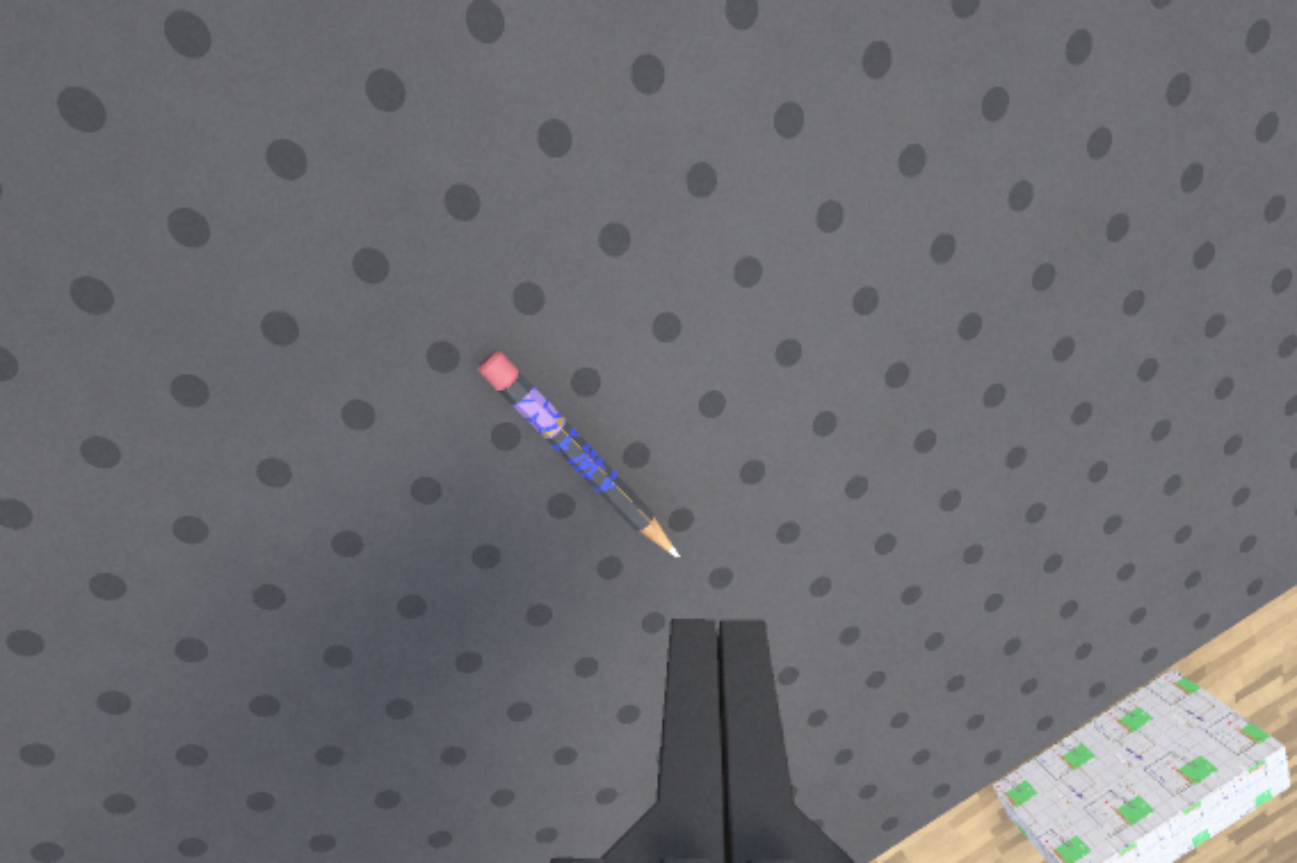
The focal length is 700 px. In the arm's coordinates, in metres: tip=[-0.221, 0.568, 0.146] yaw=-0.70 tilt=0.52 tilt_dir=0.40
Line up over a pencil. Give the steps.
Pencil: at (572, 446)
Spot straight below the gripper: (609, 439)
Gap right in the image ≈ -0.013 m
Gap up in the image ≈ 0.001 m
Image right, in the arm's axes = (cos(yaw), sin(yaw)) = (cos(-0.70), sin(-0.70)) = (0.765, -0.644)
Image up, in the arm's axes = (-sin(yaw), cos(yaw)) = (0.644, 0.765)
Move = gap right × image right + gap up × image up = -0.013 × (0.765, -0.644) + 0.001 × (0.644, 0.765) = (-0.009, 0.009) m
Goal = tip + move = (-0.221, 0.568) + (-0.009, 0.009) = (-0.230, 0.577) m
Length of the move = √((-0.009)² + 0.009²) = 0.013 m
Lined up before moving (within 0.02 m)? 0.013 < 0.02, so yes
